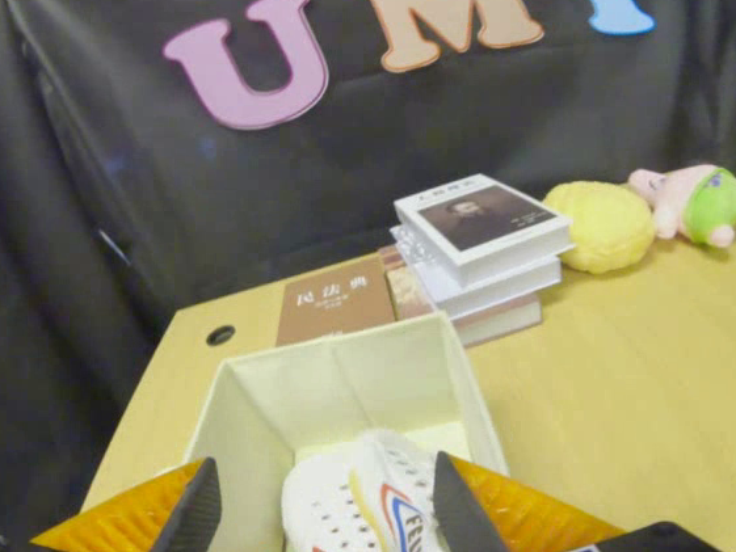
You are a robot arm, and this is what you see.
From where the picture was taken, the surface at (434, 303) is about 498 mm away.
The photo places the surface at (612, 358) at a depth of 417 mm.
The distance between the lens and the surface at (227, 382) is 317 mm.
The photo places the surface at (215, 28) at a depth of 629 mm.
